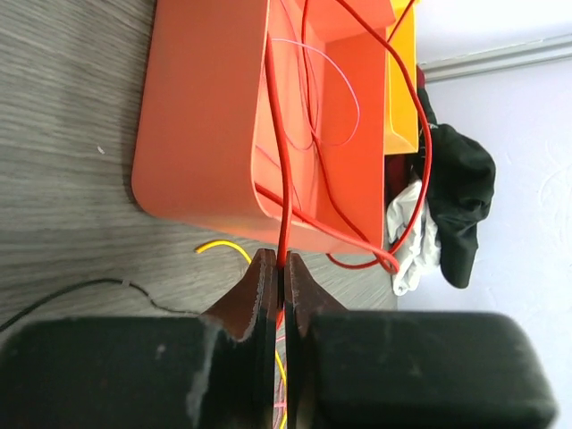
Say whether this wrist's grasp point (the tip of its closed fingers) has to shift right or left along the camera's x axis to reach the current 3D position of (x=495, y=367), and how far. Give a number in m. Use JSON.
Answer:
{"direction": "right", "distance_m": 0.022}

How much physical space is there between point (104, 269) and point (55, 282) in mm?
17

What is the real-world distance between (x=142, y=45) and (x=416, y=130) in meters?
0.394

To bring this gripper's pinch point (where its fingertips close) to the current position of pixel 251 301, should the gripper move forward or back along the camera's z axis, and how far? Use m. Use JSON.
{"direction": "back", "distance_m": 0.061}

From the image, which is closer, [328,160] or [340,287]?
[328,160]

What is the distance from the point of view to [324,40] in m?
0.316

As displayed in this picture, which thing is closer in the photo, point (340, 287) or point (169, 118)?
point (169, 118)

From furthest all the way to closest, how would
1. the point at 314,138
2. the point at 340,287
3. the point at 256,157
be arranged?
the point at 340,287, the point at 314,138, the point at 256,157

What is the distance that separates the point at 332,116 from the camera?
0.995ft

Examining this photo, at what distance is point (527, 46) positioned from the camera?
0.571 m

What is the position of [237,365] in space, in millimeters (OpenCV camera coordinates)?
(-7, 20, 47)

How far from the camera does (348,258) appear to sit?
0.385 m

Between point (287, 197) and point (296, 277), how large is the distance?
27 millimetres

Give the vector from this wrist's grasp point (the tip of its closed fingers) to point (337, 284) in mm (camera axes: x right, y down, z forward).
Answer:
(54, 50, 202)

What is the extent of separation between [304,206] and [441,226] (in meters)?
0.305

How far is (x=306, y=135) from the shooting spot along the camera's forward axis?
0.287m

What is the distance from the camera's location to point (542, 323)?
58.2cm

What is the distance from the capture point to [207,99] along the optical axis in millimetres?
122

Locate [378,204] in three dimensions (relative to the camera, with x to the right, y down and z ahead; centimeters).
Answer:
(7.0, -0.9, 27.0)

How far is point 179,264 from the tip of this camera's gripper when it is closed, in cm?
4.8

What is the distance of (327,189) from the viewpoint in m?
0.291

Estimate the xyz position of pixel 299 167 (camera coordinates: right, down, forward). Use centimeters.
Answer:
(1.0, -3.8, 27.6)

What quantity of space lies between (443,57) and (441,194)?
0.291 m

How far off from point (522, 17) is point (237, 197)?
1.949 ft

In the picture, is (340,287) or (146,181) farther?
(340,287)

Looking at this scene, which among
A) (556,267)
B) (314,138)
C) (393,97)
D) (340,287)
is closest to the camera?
(314,138)

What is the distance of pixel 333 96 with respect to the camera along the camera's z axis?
1.005 feet
